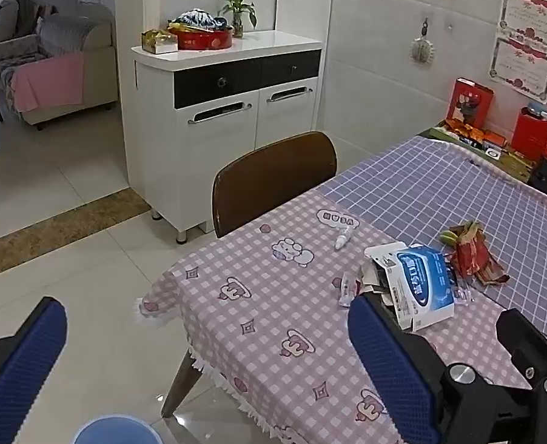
Q1. Which one is more in the foreground, the spot at pixel (379, 101) or the spot at pixel (107, 183)?
A1. The closer one is the spot at pixel (379, 101).

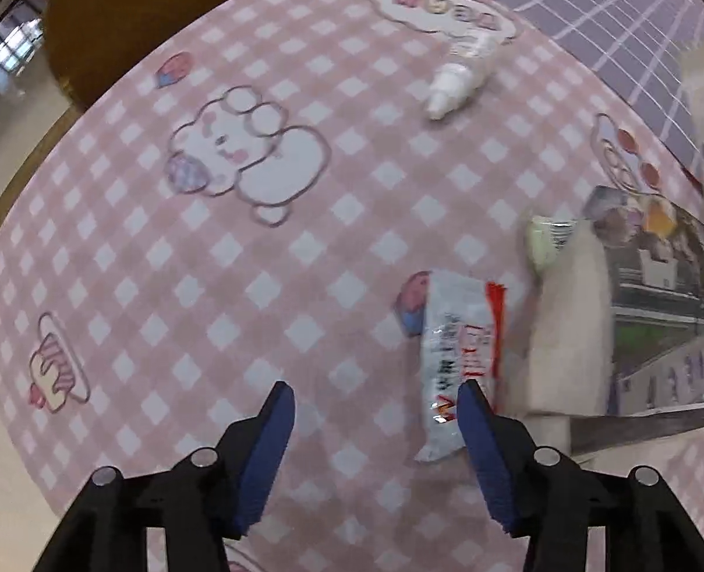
Q2. Which one is more in the foreground, the spot at pixel (570, 96) or the spot at pixel (558, 342)?
A2. The closer one is the spot at pixel (558, 342).

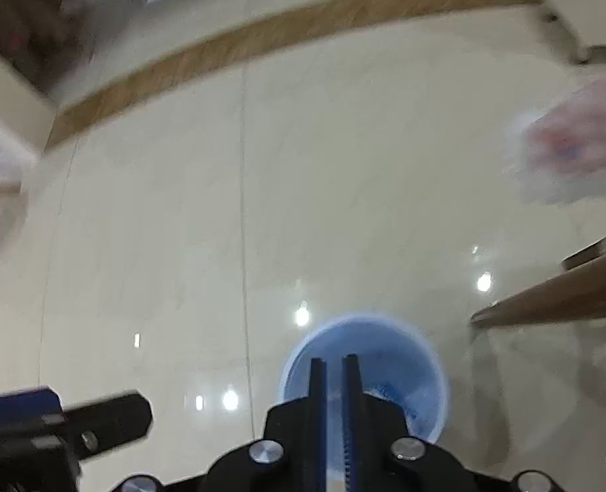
Q3. Which one is more in the foreground, the spot at pixel (63, 143) or the spot at pixel (169, 307)?
A3. The closer one is the spot at pixel (169, 307).

